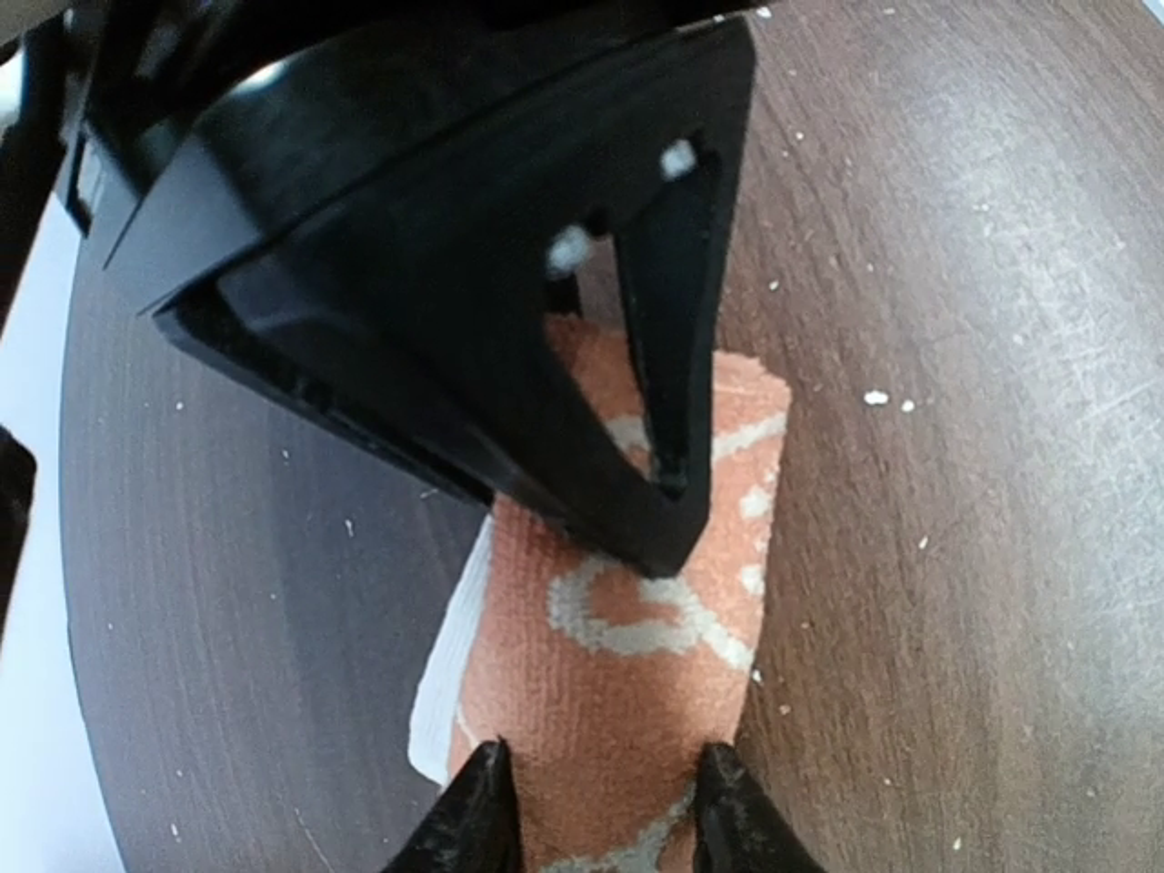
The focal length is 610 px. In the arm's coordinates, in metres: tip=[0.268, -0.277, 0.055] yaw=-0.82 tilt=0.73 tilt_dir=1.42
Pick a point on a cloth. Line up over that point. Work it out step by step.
Cloth: at (608, 672)
Going straight down, the gripper lands at: (604, 772)
Offset right in the image ~ 0.006 m
Offset up in the image ~ 0.021 m
Image right, in the arm's axes = (cos(yaw), sin(yaw)) = (cos(-0.82), sin(-0.82)) = (0.682, -0.731)
Image up, in the arm's axes = (-sin(yaw), cos(yaw)) = (0.731, 0.682)
Move = offset right * image right + offset up * image up = 0.006 * (0.682, -0.731) + 0.021 * (0.731, 0.682) = (0.019, 0.010) m
Target = tip + move = (0.268, -0.277) + (0.019, 0.010) = (0.287, -0.267) m
Length of the move = sqrt(0.019**2 + 0.010**2) = 0.021 m
Lined up already (within 0.02 m)? 0.021 >= 0.02, so no
